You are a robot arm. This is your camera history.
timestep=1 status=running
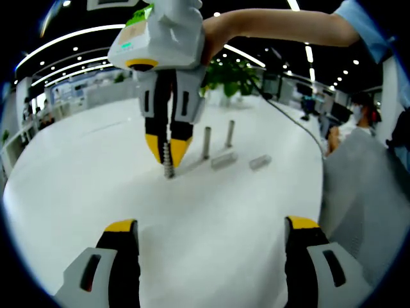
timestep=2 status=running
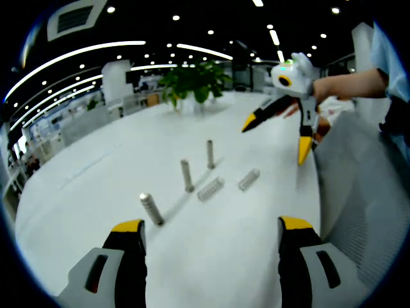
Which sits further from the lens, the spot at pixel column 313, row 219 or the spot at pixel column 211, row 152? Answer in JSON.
{"estimate": "spot at pixel column 211, row 152"}

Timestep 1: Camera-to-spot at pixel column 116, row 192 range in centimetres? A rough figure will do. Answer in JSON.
{"estimate_cm": 15}

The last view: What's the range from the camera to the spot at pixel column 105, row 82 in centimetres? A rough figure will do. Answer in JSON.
{"estimate_cm": 317}

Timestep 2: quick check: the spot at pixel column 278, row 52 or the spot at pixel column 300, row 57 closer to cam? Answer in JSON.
{"estimate": "spot at pixel column 300, row 57"}

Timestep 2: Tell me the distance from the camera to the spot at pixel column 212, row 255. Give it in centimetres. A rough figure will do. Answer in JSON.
{"estimate_cm": 13}

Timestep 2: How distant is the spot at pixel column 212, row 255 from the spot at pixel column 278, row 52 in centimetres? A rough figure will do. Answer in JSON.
{"estimate_cm": 624}

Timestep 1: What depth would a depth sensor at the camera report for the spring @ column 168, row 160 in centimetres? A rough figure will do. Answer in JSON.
{"estimate_cm": 18}

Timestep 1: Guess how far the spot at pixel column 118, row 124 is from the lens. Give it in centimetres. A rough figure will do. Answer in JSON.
{"estimate_cm": 37}

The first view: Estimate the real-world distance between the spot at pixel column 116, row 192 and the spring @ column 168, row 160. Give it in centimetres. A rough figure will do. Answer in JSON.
{"estimate_cm": 9}

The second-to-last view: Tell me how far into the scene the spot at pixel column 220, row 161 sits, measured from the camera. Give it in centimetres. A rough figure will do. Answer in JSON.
{"estimate_cm": 23}

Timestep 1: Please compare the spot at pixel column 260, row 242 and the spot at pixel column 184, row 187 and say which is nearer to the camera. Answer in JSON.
{"estimate": "spot at pixel column 260, row 242"}

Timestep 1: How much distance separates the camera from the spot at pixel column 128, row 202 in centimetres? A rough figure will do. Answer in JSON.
{"estimate_cm": 14}

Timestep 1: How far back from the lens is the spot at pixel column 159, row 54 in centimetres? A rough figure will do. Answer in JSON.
{"estimate_cm": 7}

